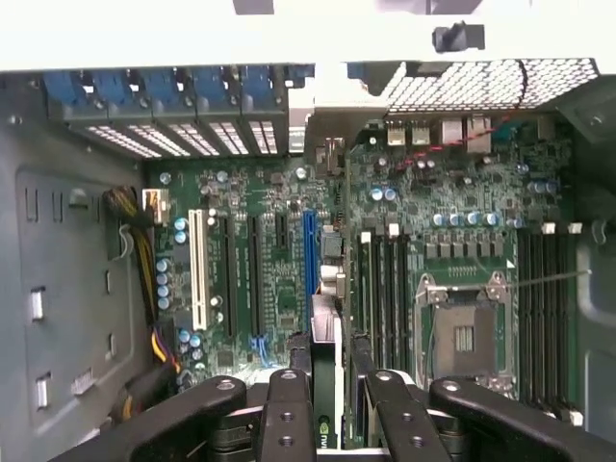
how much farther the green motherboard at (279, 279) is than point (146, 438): 20.6 centimeters.
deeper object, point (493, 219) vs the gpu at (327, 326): Point (493, 219).
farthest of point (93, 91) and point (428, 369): Point (428, 369).
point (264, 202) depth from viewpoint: 28.3 centimeters.
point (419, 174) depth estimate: 28.6 centimeters.
